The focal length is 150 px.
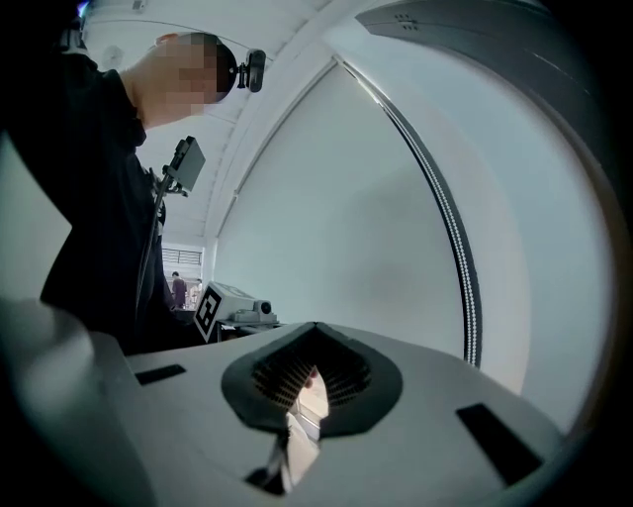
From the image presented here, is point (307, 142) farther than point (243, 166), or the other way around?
point (243, 166)

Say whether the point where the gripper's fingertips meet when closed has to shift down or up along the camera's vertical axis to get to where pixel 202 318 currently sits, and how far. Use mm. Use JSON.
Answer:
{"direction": "down", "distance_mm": 36}

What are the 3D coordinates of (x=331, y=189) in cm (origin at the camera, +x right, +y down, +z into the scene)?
(5.8, -24.1, 56.1)

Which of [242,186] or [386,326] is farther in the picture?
[242,186]

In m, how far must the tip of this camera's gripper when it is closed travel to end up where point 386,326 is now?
0.37

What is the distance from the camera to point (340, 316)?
19.14 inches

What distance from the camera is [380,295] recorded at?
0.40 m

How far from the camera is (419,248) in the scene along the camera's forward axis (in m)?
0.33

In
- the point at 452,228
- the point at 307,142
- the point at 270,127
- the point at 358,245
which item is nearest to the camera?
the point at 452,228

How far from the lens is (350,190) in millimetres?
496

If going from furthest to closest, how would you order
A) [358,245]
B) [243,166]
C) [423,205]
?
[243,166]
[358,245]
[423,205]

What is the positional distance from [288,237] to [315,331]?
68.4cm

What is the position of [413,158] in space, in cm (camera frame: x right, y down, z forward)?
(26.9, -25.6, 33.4)

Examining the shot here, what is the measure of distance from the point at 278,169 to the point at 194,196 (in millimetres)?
2153

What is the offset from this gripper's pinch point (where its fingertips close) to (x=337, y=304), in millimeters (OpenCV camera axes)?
(79, 133, 395)

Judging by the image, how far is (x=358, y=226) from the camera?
0.47 metres

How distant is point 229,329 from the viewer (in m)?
0.14

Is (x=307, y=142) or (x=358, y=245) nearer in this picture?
(x=358, y=245)

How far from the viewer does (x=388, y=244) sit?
15.43 inches

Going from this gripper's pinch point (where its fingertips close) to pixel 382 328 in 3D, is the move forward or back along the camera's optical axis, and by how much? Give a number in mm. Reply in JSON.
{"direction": "forward", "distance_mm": 272}

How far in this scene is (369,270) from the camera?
16.84 inches

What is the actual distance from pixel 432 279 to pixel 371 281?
0.17 meters

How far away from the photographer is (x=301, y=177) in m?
0.72

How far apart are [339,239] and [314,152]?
484 mm

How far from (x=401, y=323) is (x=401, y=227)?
256mm

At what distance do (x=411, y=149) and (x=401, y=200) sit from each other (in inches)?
6.14

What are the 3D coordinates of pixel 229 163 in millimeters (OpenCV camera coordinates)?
(-989, -993, 1423)
